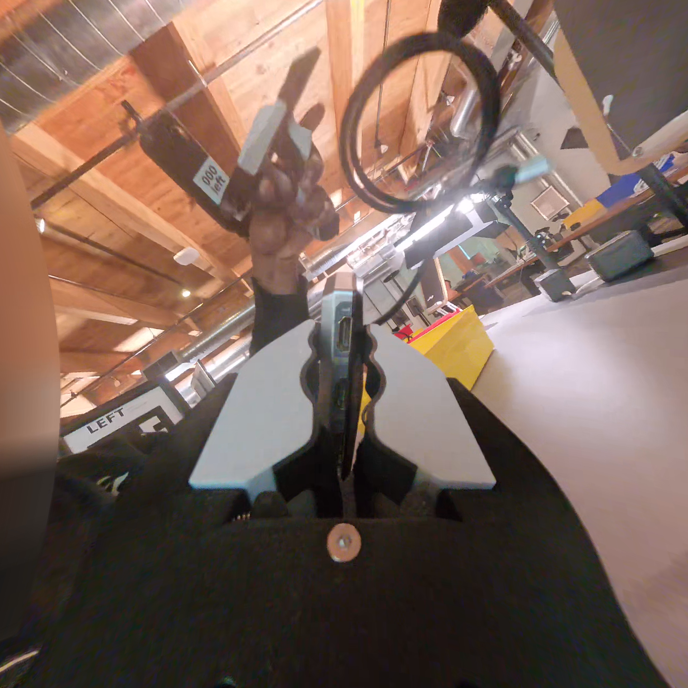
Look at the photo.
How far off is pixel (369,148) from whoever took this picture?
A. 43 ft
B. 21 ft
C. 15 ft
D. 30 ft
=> C
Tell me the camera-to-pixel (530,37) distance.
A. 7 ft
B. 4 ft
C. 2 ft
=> B
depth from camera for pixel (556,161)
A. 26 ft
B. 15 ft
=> B
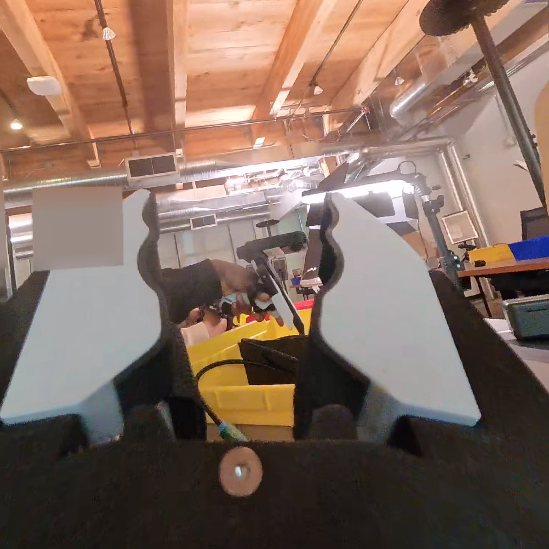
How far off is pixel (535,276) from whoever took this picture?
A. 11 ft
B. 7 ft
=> B
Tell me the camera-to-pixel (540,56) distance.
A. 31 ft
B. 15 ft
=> B
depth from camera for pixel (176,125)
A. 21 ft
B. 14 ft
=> B
